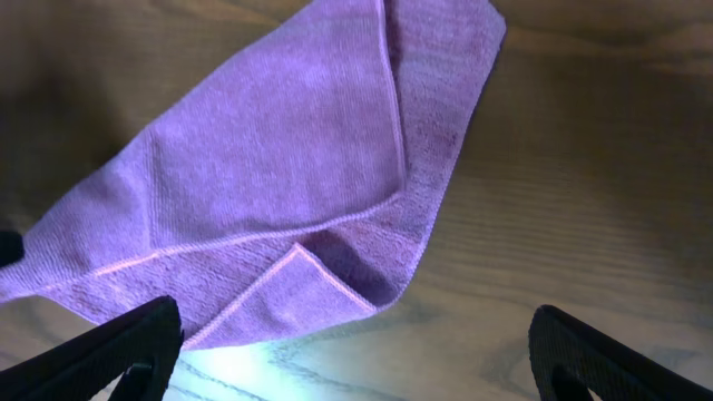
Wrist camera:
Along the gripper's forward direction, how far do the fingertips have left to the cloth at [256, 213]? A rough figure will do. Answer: Around 14 centimeters to go.
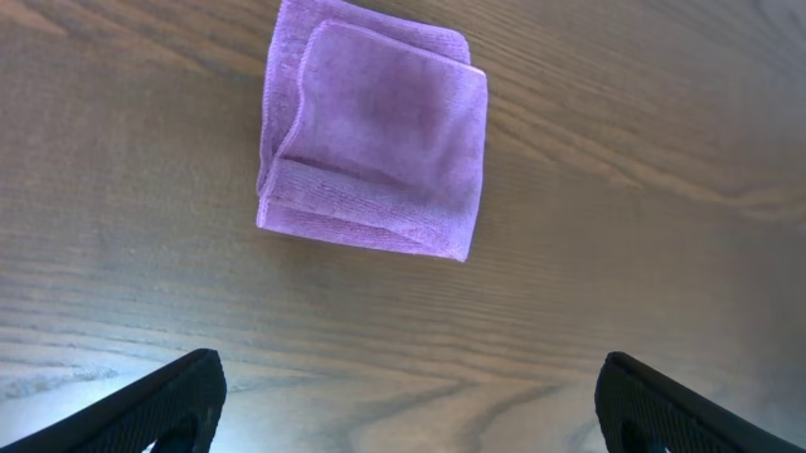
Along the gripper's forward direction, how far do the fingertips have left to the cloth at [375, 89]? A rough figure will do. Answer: Around 21 centimeters to go.
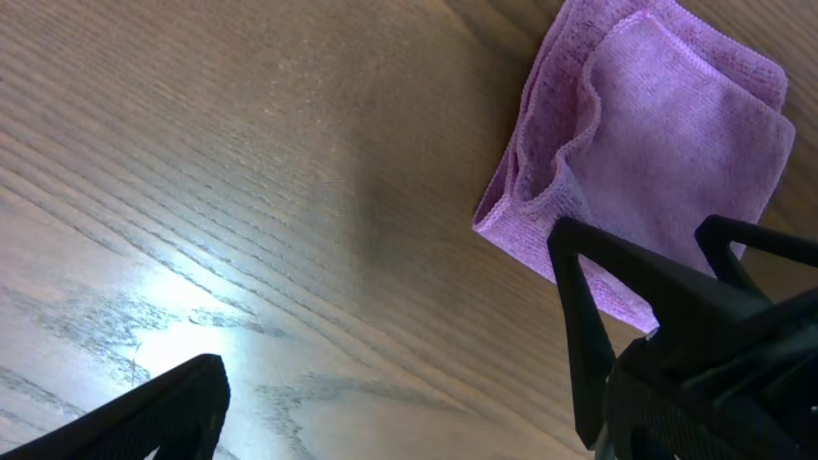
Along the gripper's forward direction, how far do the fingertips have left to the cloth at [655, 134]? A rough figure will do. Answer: Around 15 centimeters to go.
